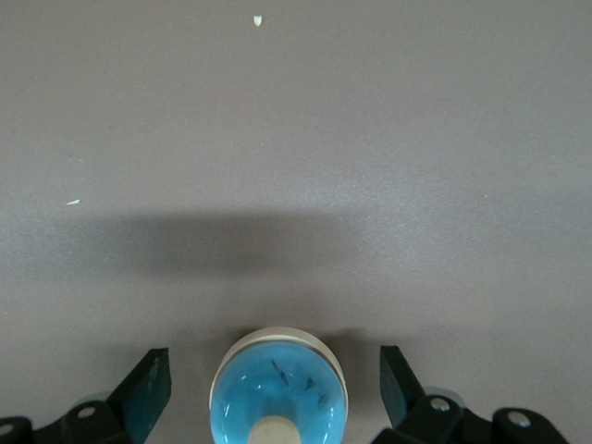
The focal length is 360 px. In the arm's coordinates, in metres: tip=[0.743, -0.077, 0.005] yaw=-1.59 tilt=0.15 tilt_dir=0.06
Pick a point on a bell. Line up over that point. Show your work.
Bell: pixel (278, 399)
Where the gripper would land: (274, 353)
Gap right in the picture ≈ 0.003 m
Gap up in the picture ≈ -0.009 m
Picture right, in the arm's axes = (cos(yaw), sin(yaw)) = (cos(-1.59), sin(-1.59)) = (-0.019, -1.000)
Picture up, in the arm's axes = (-sin(yaw), cos(yaw)) = (1.000, -0.019)
Move = gap right · picture right + gap up · picture up = 0.003 · (-0.019, -1.000) + (-0.009) · (1.000, -0.019) = (-0.009, -0.003) m
Target = tip + move = (0.743, -0.077) + (-0.009, -0.003) = (0.734, -0.080) m
Distance to move = √((-0.009)² + (-0.003)²) = 0.009 m
Lined up before the move (within 0.02 m)? 0.009 < 0.02, so yes
